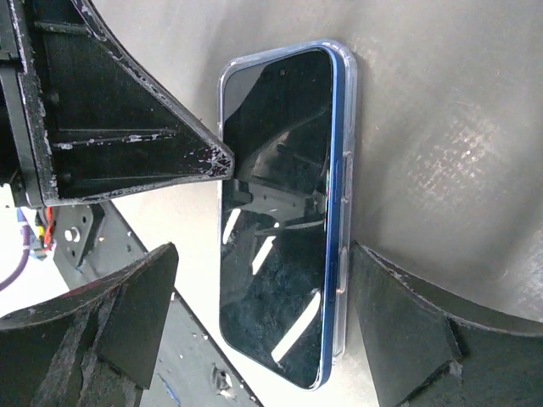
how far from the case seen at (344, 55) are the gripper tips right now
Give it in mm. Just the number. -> 89
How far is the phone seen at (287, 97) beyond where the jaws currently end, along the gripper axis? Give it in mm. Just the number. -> 50
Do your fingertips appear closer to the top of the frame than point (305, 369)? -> yes
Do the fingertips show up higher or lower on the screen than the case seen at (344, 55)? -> lower
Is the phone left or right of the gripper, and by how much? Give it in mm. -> 11 right
